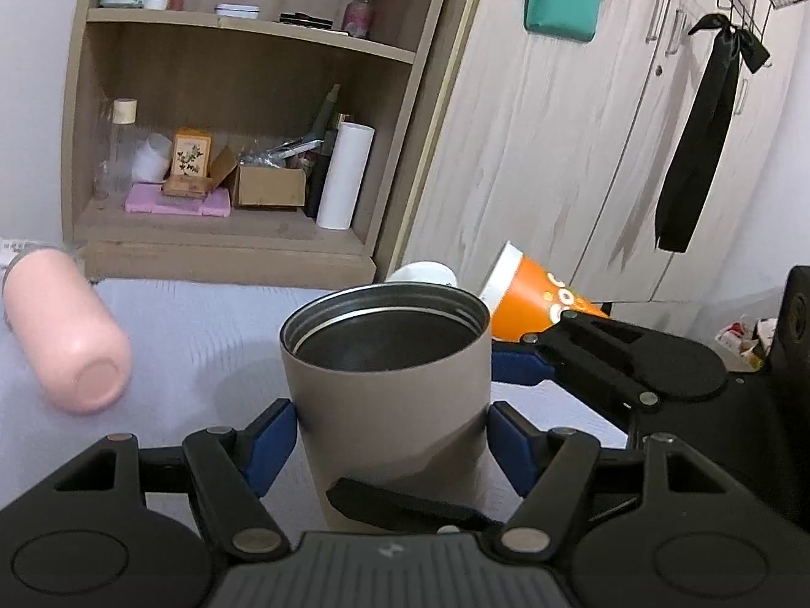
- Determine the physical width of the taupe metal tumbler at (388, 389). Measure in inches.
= 2.5
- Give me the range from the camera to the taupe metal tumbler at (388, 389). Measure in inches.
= 4.8
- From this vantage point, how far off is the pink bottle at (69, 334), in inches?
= 7.6
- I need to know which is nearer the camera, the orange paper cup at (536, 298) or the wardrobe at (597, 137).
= orange paper cup
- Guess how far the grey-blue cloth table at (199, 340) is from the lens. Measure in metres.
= 0.299
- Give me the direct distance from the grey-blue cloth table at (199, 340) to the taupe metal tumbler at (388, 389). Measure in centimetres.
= 22.0
